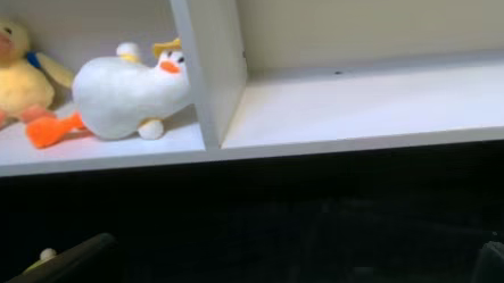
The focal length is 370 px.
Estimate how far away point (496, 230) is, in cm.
31.7
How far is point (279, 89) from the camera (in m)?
0.42
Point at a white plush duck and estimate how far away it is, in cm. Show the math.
Position in the image: (124, 92)
Endpoints: (103, 57), (110, 138)
Span in the image = √((110 − 103)² + (138 − 57)²) = 81 px
Actual span ≈ 7.5 cm
Depth = focal length × actual span / span in the image = 370 × 7.5 / 81 = 34.3 cm
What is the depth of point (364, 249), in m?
0.31
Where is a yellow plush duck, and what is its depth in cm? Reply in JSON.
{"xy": [6, 69], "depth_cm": 39.9}
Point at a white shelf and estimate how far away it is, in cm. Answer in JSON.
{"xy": [448, 92], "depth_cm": 37.1}
